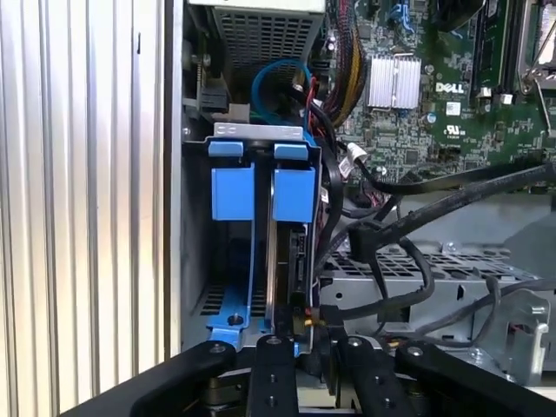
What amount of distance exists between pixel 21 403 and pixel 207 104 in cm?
35.7

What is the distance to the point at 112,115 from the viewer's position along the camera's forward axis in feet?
1.019

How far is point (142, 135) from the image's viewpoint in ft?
1.032

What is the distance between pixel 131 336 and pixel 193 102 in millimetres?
259

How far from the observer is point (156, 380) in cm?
9.2

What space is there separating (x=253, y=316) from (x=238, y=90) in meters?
0.155

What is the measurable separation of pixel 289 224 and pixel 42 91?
27.5 cm

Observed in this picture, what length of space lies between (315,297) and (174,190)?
0.422ft

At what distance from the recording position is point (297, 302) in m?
0.185

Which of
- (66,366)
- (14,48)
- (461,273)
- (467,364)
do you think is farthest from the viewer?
(66,366)

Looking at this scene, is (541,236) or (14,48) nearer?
(541,236)

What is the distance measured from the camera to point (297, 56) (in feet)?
0.693

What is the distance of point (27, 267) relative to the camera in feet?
1.045

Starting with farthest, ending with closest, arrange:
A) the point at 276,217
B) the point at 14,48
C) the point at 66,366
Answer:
the point at 66,366
the point at 14,48
the point at 276,217

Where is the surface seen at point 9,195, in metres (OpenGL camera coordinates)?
(-0.247, 0.015, -0.311)

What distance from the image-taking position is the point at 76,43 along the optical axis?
0.302m

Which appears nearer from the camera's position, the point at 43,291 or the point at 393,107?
the point at 393,107

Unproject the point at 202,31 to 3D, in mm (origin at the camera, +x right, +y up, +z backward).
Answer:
(-39, 93, -176)

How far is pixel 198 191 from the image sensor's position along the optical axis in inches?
8.05

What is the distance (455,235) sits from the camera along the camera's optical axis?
334 mm

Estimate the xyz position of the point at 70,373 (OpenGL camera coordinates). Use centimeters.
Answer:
(-20.4, -15.9, -33.3)

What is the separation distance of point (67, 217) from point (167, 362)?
0.895 ft

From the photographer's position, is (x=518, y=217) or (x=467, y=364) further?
(x=518, y=217)
